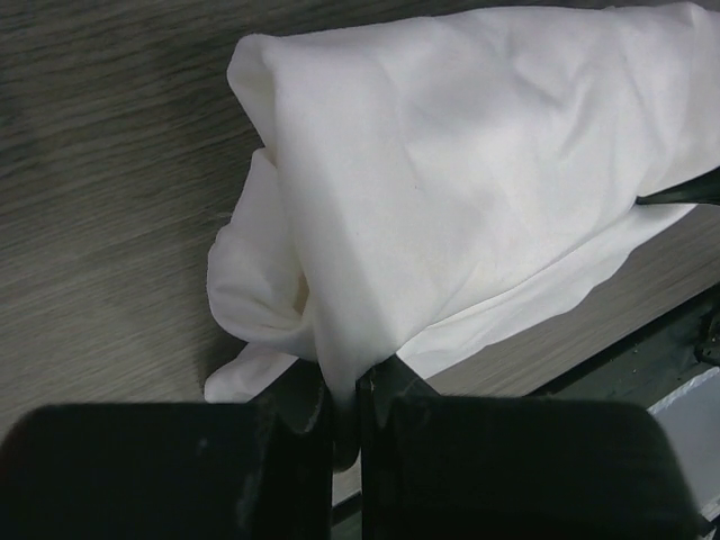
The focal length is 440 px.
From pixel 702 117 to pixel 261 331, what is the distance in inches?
6.63

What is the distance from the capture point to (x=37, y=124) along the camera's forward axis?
0.152 m

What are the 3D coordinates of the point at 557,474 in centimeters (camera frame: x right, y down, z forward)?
(1.4, 1.4, 3.1)

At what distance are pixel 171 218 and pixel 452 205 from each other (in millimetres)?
126

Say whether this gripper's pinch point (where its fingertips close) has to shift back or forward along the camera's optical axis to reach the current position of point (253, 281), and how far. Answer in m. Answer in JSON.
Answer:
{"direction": "back", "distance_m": 0.039}

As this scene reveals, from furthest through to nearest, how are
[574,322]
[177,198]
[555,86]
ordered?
[574,322], [177,198], [555,86]

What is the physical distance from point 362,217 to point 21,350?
0.168m

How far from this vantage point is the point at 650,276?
36.4 cm

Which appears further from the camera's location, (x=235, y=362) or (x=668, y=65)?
(x=235, y=362)

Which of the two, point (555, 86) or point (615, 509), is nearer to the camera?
point (615, 509)

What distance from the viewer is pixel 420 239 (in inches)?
4.24

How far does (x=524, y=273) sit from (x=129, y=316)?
0.164m

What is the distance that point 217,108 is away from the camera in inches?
6.88

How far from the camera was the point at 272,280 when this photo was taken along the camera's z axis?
10.8cm

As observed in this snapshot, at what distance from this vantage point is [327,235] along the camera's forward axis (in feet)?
0.314

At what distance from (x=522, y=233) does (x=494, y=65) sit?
0.156ft

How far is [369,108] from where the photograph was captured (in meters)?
0.105

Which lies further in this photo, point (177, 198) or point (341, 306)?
point (177, 198)

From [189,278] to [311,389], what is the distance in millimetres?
133

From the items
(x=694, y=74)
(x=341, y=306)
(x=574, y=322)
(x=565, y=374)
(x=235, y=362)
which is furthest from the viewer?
(x=565, y=374)

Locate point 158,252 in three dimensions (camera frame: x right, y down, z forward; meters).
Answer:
(-0.087, -0.008, 0.188)

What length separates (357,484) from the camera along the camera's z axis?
1.025 feet

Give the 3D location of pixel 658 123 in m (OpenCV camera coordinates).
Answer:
(0.098, -0.049, 0.144)

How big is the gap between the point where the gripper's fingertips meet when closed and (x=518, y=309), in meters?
0.081

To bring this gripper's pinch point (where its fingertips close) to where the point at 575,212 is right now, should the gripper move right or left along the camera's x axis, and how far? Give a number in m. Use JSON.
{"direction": "right", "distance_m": 0.068}

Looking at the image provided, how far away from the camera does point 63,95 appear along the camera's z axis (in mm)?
152

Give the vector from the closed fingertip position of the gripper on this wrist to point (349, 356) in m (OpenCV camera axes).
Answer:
(0.001, 0.000, -0.051)
